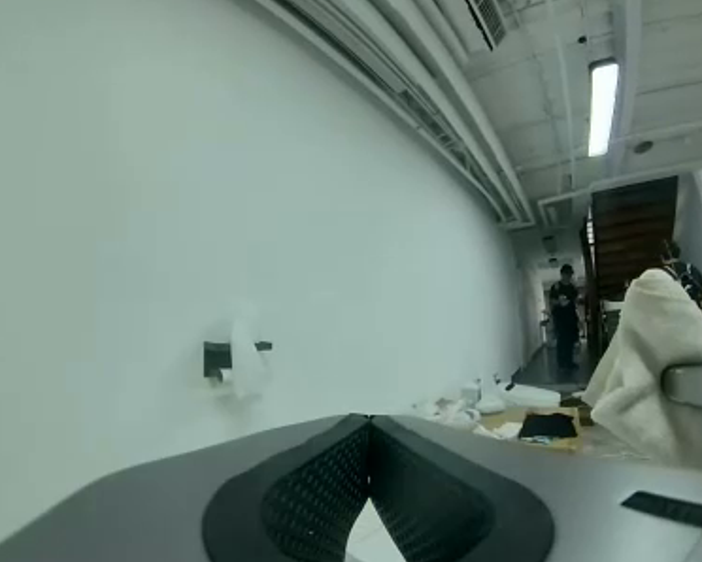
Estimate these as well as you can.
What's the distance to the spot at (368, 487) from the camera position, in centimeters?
I'd estimate 10.1 centimeters.
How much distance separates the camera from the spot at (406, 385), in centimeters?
I'd say 156.6 centimeters.
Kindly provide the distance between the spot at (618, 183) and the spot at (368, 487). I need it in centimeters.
452.2 centimeters
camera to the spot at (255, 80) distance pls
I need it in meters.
The depth is 1.022 meters.
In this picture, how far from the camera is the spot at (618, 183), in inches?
Estimated at 106.6 inches.
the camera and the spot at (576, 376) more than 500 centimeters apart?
no
